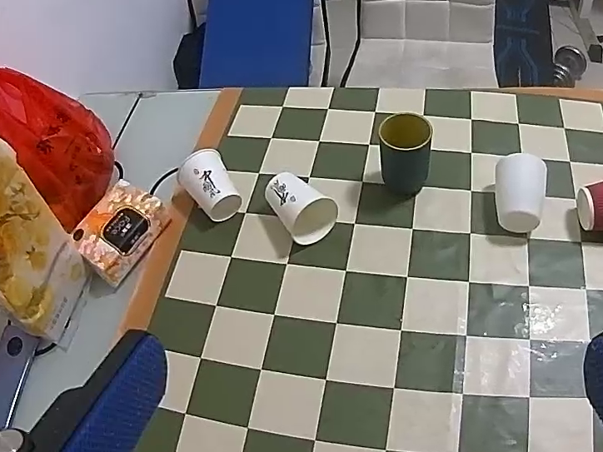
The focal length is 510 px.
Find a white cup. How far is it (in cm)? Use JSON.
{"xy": [306, 210], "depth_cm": 68.0}
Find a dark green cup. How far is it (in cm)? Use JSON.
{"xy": [403, 135], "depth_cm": 71.4}
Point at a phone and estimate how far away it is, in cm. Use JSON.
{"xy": [19, 345], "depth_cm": 58.1}
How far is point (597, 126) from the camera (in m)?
0.824
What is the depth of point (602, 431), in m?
0.508
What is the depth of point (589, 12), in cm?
239.9
